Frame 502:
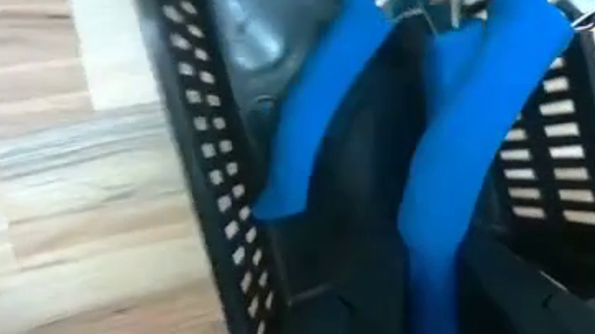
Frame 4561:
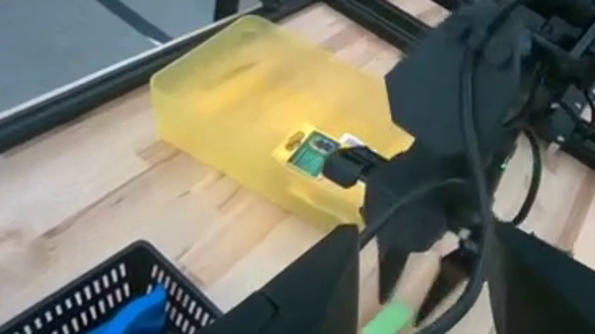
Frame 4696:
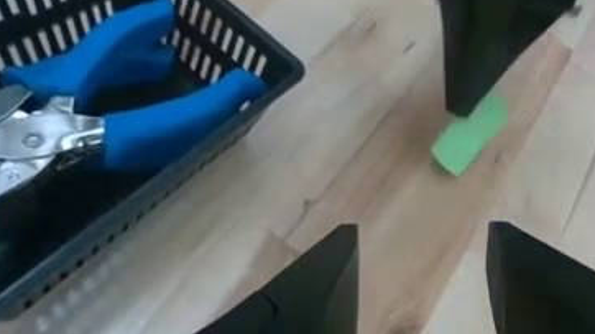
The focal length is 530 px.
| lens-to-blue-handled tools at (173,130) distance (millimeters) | 220 |
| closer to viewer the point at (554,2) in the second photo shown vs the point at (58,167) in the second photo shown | point at (554,2) in the second photo shown |
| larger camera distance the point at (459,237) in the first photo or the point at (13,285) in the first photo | point at (13,285) in the first photo |
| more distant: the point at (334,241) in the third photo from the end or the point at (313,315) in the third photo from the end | point at (334,241) in the third photo from the end |
